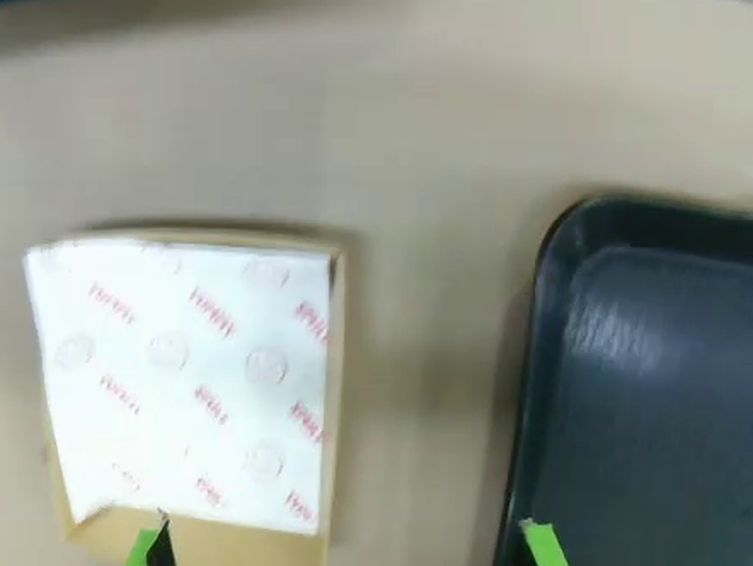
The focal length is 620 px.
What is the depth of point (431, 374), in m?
0.26
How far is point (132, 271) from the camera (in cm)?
24.8
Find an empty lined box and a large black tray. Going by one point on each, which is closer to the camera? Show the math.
Empty lined box: pixel (193, 384), depth: about 27.5 cm
Large black tray: pixel (706, 457), depth: about 24.0 cm
Depths: 24.0 < 27.5
Closer: large black tray
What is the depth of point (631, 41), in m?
0.21
